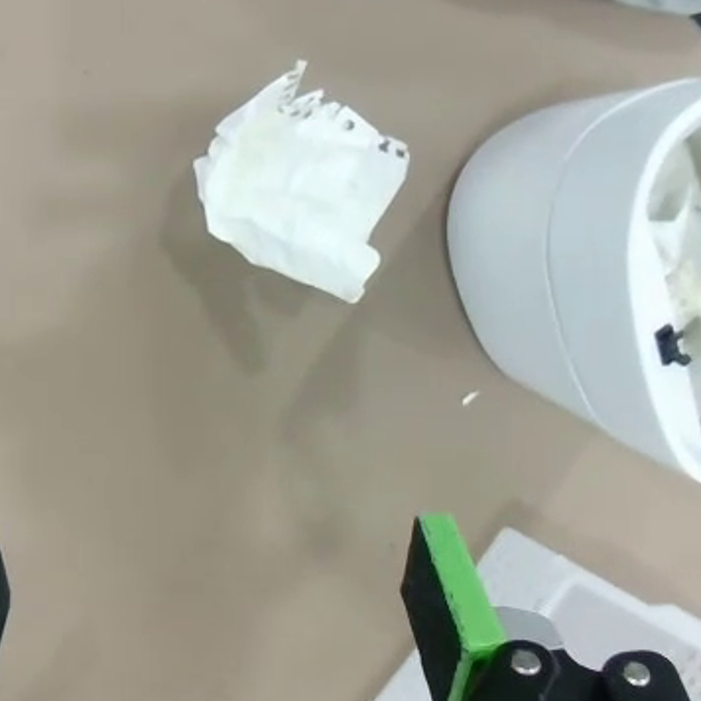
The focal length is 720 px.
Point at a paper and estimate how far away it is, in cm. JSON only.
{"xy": [300, 178], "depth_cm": 27.3}
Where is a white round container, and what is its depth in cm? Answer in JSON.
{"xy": [558, 272], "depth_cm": 21.8}
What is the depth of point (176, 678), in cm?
33.7
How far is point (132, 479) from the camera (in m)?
0.311
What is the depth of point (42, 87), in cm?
26.8
